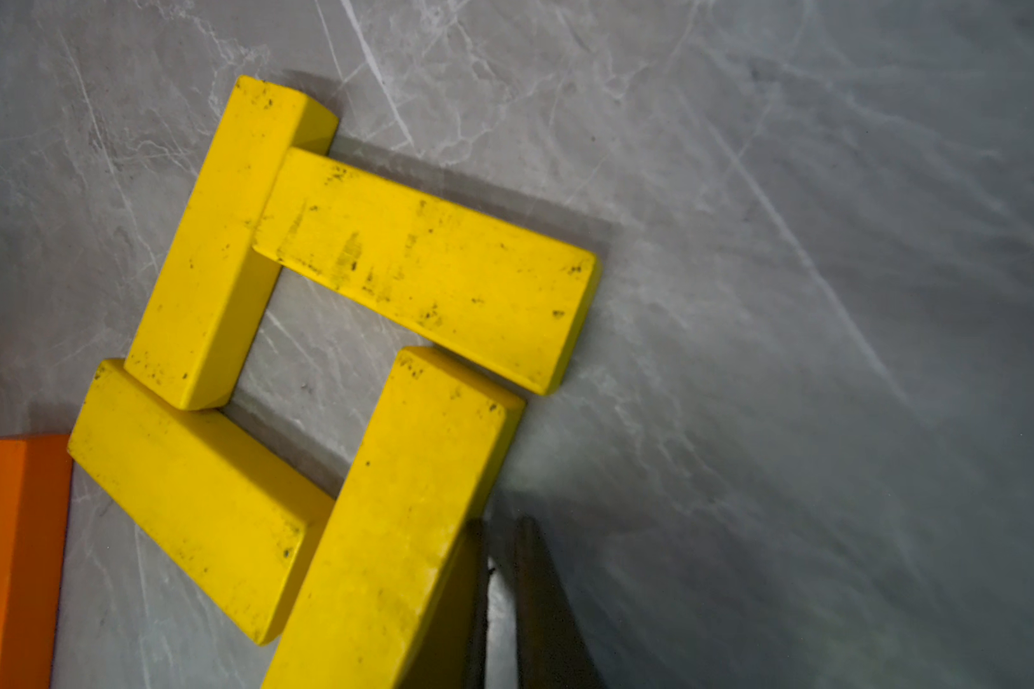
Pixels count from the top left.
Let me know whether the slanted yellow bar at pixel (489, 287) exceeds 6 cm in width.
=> no
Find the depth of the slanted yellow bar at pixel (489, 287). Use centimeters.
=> 9.4 cm
